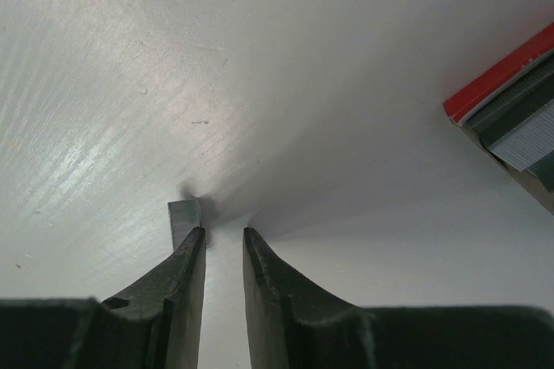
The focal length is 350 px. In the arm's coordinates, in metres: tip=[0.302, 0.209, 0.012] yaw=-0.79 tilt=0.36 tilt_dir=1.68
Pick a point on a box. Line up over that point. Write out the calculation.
Box: pixel (505, 69)
Where the gripper would land: (226, 227)
Gap right in the picture: about 0.074 m
Gap up in the picture: about 0.077 m
Picture right, in the arm's axes = (cos(yaw), sin(yaw)) = (cos(-0.79), sin(-0.79)) = (0.704, -0.710)
Picture up, in the arm's axes = (-sin(yaw), cos(yaw)) = (0.710, 0.704)
Move = gap right * picture right + gap up * picture up = 0.074 * (0.704, -0.710) + 0.077 * (0.710, 0.704) = (0.107, 0.002) m
Goal = tip + move = (0.302, 0.209) + (0.107, 0.002) = (0.409, 0.211) m
Distance to move = sqrt(0.107^2 + 0.002^2) = 0.107 m
Lined up to begin with (within 0.02 m)? 0.107 >= 0.02, so no
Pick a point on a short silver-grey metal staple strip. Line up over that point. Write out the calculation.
Short silver-grey metal staple strip: pixel (184, 217)
Where the gripper would land: (226, 227)
Gap right in the picture: about -0.018 m
Gap up in the picture: about 0.005 m
Picture right, in the arm's axes = (cos(yaw), sin(yaw)) = (cos(-0.79), sin(-0.79)) = (0.704, -0.710)
Picture up, in the arm's axes = (-sin(yaw), cos(yaw)) = (0.710, 0.704)
Move = gap right * picture right + gap up * picture up = -0.018 * (0.704, -0.710) + 0.005 * (0.710, 0.704) = (-0.009, 0.016) m
Goal = tip + move = (0.302, 0.209) + (-0.009, 0.016) = (0.293, 0.225) m
Distance to move = sqrt((-0.009)^2 + 0.016^2) = 0.018 m
Lined up to begin with (within 0.02 m)? 0.018 < 0.02, so yes
